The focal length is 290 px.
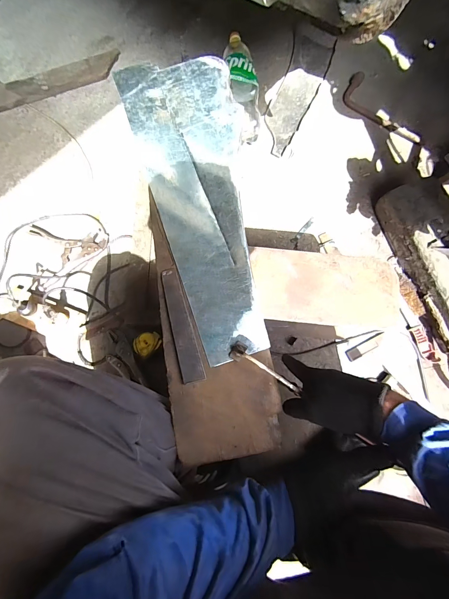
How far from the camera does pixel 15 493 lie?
0.798 ft

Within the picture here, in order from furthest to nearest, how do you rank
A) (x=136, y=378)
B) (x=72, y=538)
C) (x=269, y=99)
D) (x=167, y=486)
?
1. (x=269, y=99)
2. (x=136, y=378)
3. (x=167, y=486)
4. (x=72, y=538)

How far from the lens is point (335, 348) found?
0.72m

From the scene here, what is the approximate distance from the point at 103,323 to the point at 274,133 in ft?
2.31

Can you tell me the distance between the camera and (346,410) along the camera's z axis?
0.36 meters

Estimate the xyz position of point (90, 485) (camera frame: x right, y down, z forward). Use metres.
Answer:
(-0.127, 0.176, 0.272)

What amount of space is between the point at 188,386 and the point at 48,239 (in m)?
0.61

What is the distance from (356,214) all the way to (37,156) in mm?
921

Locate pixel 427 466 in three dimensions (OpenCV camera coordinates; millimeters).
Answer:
(204, 167, 288)

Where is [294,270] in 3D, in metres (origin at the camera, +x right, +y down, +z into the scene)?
(0.121, -0.050, 0.493)

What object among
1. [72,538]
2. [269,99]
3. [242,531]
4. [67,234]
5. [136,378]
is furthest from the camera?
[269,99]

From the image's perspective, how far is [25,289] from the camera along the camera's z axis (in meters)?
0.73

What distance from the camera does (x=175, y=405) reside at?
419mm

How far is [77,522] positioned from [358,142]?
1.01 m

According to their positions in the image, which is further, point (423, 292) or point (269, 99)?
point (269, 99)

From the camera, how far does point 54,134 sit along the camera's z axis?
32.91 inches

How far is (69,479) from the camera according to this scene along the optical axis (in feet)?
0.85

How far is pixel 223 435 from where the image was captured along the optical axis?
16.13 inches

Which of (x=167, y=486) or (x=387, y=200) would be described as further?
(x=387, y=200)

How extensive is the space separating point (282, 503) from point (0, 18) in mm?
1529

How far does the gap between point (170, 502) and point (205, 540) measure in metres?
0.07

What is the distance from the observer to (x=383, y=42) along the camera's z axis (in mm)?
873

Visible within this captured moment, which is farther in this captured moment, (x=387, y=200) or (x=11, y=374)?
(x=387, y=200)
